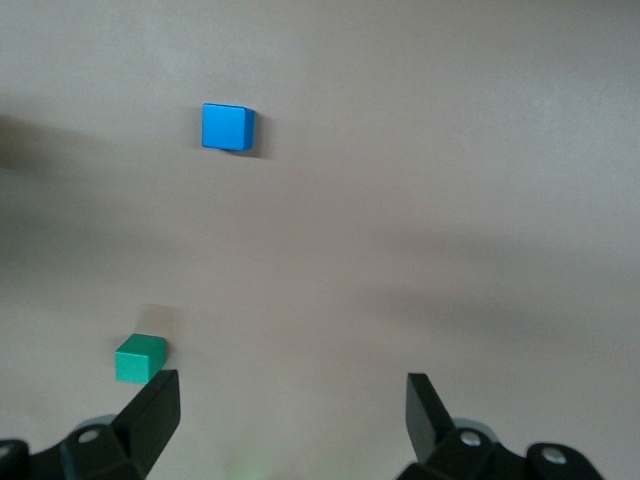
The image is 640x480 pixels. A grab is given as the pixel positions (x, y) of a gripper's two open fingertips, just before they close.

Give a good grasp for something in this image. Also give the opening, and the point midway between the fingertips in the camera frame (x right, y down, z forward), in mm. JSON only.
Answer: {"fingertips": [[229, 158], [233, 95]], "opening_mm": 74, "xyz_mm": [-111, -138, 468]}

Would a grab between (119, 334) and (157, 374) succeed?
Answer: Yes

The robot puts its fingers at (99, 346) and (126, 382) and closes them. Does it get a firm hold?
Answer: No

